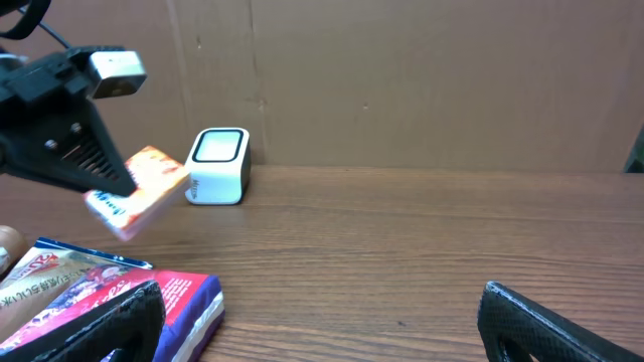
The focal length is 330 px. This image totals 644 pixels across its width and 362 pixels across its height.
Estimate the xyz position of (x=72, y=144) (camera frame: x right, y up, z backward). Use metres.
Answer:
(-0.182, 0.026, -0.240)

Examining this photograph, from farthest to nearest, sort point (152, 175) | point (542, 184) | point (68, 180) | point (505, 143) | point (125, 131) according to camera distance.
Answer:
point (125, 131) > point (505, 143) > point (542, 184) > point (152, 175) > point (68, 180)

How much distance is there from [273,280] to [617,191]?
1.867ft

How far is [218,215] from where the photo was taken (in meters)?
0.482

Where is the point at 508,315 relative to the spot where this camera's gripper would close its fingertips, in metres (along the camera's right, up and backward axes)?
(0.047, 0.001, 0.014)

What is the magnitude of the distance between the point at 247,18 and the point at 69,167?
1.343ft

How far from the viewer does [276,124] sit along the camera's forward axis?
0.617m

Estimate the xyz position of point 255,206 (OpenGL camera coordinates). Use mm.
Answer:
(-98, -41, -502)

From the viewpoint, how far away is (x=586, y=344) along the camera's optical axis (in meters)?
0.060

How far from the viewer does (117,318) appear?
0.243 ft

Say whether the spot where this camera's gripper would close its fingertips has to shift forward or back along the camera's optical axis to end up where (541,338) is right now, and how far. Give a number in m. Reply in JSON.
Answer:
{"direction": "back", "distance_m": 0.026}

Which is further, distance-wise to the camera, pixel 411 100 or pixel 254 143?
pixel 254 143

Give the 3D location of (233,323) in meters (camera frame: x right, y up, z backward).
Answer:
(-0.081, -0.136, -0.308)

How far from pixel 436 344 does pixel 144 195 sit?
0.915ft

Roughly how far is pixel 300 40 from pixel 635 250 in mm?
549

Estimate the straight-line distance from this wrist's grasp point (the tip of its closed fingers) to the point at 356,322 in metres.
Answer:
0.237

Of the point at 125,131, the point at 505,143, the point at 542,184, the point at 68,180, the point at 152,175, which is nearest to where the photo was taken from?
the point at 68,180

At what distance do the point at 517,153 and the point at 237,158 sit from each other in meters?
0.498

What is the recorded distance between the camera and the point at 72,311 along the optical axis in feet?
0.834

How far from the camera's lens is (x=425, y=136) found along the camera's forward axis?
59.9 cm

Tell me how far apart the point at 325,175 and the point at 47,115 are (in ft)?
1.386

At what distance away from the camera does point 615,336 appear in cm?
28.8

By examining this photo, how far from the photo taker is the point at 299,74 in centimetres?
57.5

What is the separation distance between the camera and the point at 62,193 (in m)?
0.551

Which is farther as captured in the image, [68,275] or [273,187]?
[273,187]

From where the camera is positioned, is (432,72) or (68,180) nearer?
(68,180)

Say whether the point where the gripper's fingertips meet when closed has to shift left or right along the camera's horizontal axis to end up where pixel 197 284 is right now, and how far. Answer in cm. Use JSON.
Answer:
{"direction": "left", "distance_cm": 10.3}
